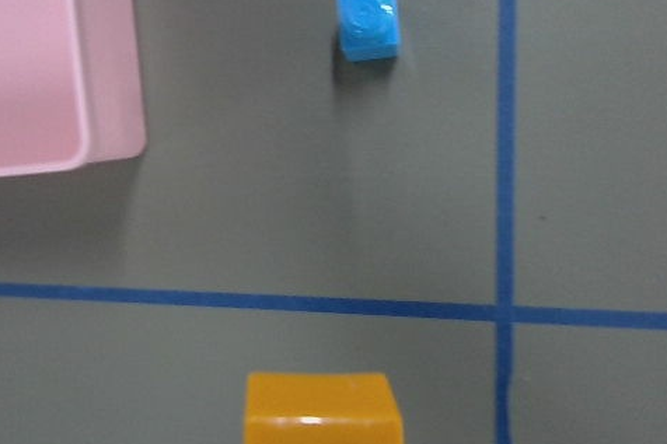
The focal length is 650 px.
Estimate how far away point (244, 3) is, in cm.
41.2
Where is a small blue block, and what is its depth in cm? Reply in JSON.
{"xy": [369, 9], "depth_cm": 34.1}
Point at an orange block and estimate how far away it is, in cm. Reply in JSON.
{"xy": [322, 433], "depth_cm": 14.2}
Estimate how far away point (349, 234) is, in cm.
40.1
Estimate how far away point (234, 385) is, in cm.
41.8
